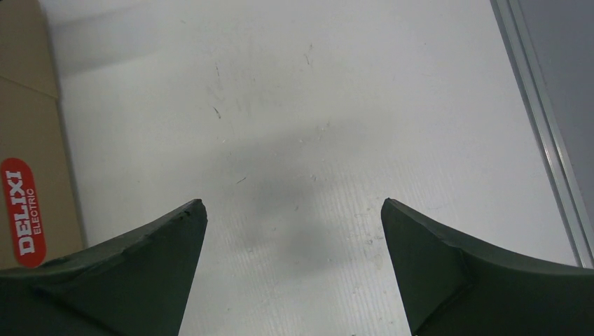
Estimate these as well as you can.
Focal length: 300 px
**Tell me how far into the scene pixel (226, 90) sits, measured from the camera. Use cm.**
Maybe 28.8 cm.

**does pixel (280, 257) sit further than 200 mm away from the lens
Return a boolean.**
True

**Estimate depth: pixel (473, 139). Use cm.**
Maybe 28.8 cm.

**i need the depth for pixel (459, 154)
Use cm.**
Looks like 28.7 cm.

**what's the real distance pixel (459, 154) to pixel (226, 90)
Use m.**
approx 0.231 m

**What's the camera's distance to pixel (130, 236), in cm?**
9.8 cm or so.

